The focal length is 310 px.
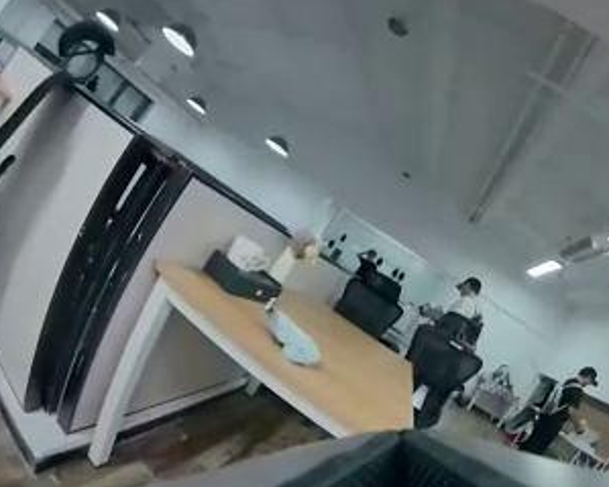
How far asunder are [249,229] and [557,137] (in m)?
3.244

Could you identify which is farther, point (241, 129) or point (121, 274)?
point (241, 129)

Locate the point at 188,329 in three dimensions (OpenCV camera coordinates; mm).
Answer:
(-451, 314, 1161)

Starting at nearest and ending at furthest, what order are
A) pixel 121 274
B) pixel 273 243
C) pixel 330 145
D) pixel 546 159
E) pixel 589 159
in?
pixel 121 274, pixel 273 243, pixel 589 159, pixel 546 159, pixel 330 145

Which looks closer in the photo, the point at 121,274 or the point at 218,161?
the point at 121,274

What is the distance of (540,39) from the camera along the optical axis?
1.885 m

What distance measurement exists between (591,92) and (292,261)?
273.1cm

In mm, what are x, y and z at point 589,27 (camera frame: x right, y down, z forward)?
(876, -786, 631)

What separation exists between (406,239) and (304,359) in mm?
4982

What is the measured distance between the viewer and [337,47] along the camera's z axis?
3.993 meters

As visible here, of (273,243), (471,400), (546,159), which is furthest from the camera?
(471,400)

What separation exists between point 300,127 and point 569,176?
5.065 m

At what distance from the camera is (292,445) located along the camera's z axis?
154.5cm

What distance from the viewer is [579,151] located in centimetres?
231.9

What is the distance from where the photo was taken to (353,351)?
3.800 feet

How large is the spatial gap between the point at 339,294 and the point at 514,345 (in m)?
3.969

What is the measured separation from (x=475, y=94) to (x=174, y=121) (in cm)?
617.3

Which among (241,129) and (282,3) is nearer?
(282,3)

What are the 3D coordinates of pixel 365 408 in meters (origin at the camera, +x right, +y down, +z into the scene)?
(0.132, 0.401, 0.668)

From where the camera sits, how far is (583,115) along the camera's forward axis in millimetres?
1985

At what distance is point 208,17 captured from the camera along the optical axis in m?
4.895

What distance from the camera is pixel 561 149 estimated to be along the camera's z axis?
8.263 ft

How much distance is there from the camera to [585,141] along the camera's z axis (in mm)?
2165
